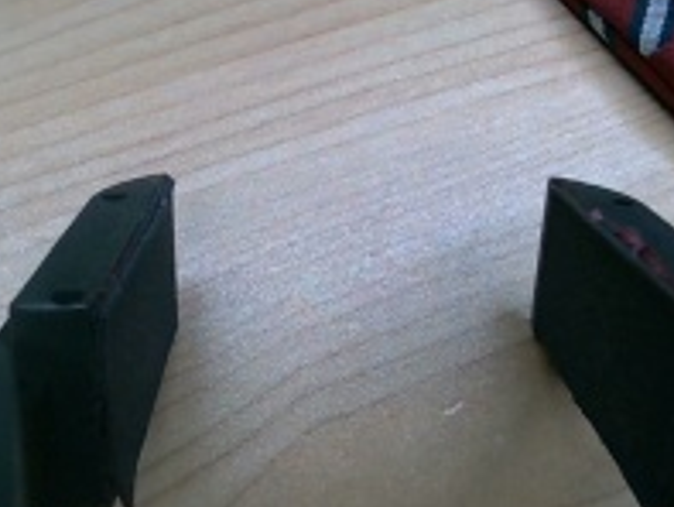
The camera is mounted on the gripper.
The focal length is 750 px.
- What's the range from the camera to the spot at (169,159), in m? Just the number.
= 0.120
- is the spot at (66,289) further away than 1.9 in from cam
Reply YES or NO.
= YES
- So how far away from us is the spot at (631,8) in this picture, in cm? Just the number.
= 13.2
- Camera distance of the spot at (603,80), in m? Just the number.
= 0.134
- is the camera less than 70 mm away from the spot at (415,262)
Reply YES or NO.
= NO
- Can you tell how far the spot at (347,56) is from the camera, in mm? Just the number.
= 132
